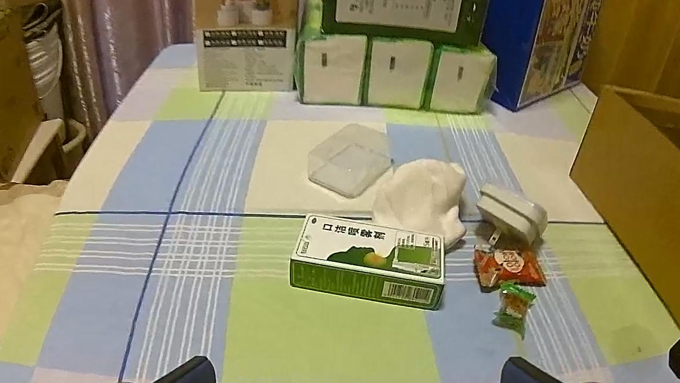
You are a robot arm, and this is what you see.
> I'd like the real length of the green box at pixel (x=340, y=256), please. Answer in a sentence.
I'd say 11 centimeters.
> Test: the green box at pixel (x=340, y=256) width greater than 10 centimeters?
No.
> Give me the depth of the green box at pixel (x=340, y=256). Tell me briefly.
Roughly 33 centimeters from the viewpoint.
